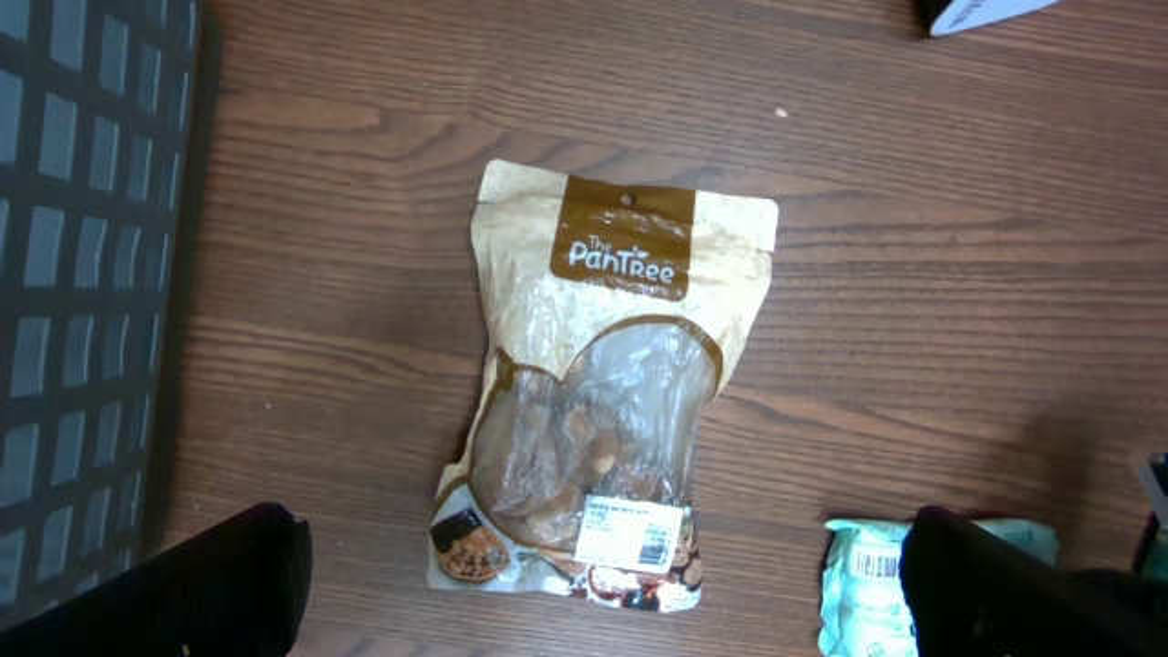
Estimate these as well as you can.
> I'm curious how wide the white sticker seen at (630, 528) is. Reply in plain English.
I'd say 0.049 metres.
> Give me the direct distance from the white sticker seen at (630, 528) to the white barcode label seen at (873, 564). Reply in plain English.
I'd say 0.136 metres.
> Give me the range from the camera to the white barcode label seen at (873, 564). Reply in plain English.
Close to 0.316 metres.
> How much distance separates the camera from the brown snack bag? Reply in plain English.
Around 0.297 metres.
